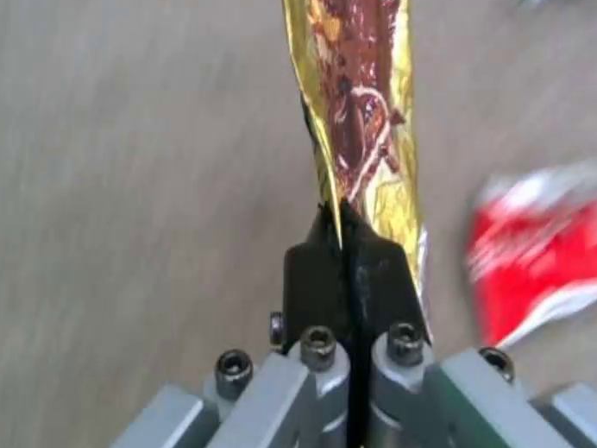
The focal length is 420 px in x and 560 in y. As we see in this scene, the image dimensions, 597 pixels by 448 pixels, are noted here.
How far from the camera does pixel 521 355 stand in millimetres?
308

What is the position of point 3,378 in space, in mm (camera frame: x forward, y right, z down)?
(212, -152, 60)

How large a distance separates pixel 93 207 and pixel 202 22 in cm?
15.1

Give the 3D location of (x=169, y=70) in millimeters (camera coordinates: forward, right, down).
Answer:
(316, -97, -87)

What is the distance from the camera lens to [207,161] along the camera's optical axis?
295 millimetres

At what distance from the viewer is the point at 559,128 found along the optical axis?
42.3 cm

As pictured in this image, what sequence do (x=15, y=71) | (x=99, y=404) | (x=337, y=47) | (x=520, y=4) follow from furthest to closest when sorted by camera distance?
(x=520, y=4) → (x=15, y=71) → (x=99, y=404) → (x=337, y=47)

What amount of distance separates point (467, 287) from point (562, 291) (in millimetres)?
84

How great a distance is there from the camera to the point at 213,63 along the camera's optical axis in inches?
13.02

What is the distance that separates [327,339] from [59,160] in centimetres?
23.8

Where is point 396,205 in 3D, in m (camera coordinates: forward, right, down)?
(0.156, 0.036, -0.005)

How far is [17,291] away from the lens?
229 millimetres

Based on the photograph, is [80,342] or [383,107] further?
[80,342]

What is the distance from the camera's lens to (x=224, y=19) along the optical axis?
1.152 ft

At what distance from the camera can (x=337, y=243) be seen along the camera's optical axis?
12.8 cm

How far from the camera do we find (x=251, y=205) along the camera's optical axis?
0.291 metres

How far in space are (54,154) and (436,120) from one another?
303 millimetres

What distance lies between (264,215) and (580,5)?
489mm

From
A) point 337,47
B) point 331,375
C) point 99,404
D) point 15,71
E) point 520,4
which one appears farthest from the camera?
point 520,4

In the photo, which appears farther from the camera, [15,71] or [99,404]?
[15,71]

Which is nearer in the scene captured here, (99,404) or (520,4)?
(99,404)

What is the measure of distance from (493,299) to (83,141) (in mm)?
296

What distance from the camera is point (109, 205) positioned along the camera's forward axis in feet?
0.859
